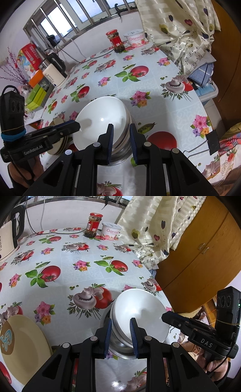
Input: Figure out whether the steel bowl at (120,348) or pixel (120,362) is nearer the camera.
Output: steel bowl at (120,348)
Input: For this image, determine the depth of pixel (178,315). [centimetres] Number only.
Output: 15.5
Input: Nearer to camera: pixel (142,252), or pixel (98,336)?
Output: pixel (98,336)
